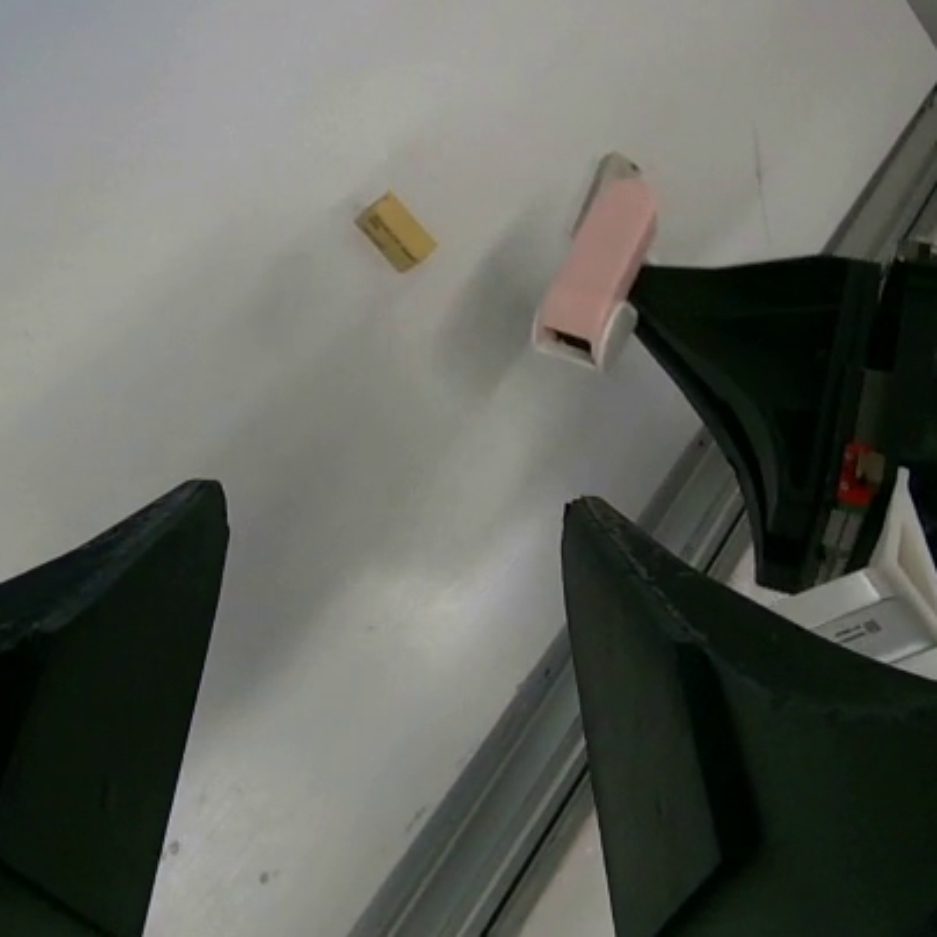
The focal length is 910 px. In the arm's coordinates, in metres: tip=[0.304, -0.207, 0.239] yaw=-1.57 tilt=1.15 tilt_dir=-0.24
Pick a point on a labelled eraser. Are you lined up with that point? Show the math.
Labelled eraser: at (386, 221)
Going straight down, the gripper lands at: (136, 561)
Error right in the image ≈ 0.091 m
Error up in the image ≈ 0.148 m
Image right, in the arm's axes = (cos(yaw), sin(yaw)) = (cos(-1.57), sin(-1.57)) = (0.001, -1.000)
Image up, in the arm's axes = (-sin(yaw), cos(yaw)) = (1.000, 0.001)
Move = error right × image right + error up × image up = 0.091 × (0.001, -1.000) + 0.148 × (1.000, 0.001) = (0.148, -0.091) m
Target = tip + move = (0.304, -0.207) + (0.148, -0.091) = (0.452, -0.298) m
Distance to move = √(0.148² + (-0.091)²) = 0.174 m
Lined up (within 0.02 m)? 0.174 ≥ 0.02, so no
